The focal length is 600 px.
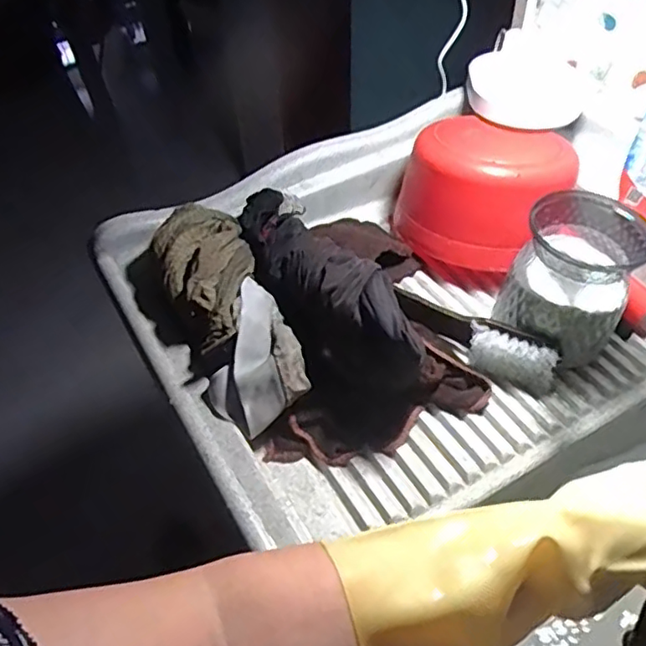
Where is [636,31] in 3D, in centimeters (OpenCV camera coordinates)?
(31.7, -29.5, 61.3)

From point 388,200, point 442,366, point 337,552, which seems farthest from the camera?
point 388,200

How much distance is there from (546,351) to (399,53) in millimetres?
1211

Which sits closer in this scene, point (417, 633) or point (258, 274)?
point (417, 633)

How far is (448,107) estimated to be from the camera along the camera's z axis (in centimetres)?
69.7

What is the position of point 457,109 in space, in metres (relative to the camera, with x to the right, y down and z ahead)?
(0.156, -0.248, 0.701)

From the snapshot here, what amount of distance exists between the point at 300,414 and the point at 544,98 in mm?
460

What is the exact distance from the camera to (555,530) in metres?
0.348

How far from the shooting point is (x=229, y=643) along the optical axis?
292mm

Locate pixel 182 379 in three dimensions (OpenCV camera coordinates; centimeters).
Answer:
(-11.4, 4.6, 48.9)

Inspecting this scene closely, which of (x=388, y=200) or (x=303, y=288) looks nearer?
(x=303, y=288)

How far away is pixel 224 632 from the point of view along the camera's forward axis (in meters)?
0.293

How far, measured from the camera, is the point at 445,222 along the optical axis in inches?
23.20

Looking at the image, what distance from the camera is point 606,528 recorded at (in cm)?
35.3

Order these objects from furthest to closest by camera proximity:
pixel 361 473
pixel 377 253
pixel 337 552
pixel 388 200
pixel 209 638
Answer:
pixel 388 200, pixel 377 253, pixel 361 473, pixel 337 552, pixel 209 638

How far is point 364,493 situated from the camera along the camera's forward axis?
45.8 centimetres

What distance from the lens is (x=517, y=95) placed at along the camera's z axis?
663 mm

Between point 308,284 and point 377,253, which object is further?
point 377,253

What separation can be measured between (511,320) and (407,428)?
0.466 feet

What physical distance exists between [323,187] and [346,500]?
35.4 centimetres

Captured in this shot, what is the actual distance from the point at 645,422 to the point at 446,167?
30.9 centimetres

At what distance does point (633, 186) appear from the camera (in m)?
0.592

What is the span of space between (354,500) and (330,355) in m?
0.111
